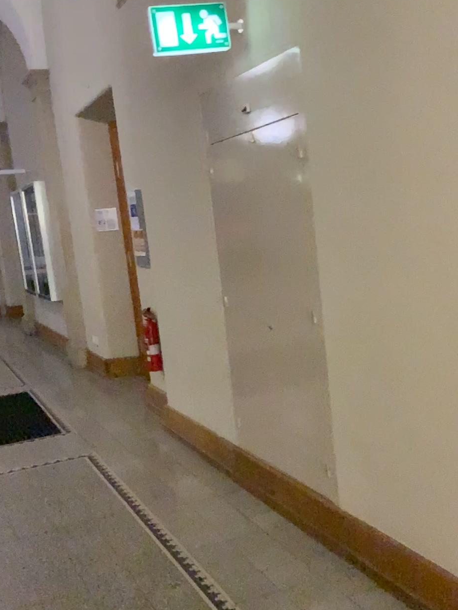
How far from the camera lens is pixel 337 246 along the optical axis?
10.5 ft

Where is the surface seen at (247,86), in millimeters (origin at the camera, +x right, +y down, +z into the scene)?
(88, -1040, 3815)

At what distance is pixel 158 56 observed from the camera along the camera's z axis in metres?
3.81

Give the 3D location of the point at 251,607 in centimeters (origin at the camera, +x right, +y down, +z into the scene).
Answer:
(9, 121, 310)

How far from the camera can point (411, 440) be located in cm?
292

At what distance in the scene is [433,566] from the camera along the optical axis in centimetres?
287

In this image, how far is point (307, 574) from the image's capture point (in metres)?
3.36

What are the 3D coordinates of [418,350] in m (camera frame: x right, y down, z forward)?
(0.68, 0.16, 2.80)

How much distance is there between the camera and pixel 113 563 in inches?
145

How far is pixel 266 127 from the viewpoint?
145 inches

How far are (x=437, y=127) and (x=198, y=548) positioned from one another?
2268mm

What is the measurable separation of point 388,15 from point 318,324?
4.34 ft

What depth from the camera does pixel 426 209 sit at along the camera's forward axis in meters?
2.64

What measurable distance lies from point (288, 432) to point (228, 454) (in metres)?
0.88

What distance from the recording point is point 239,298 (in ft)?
14.0
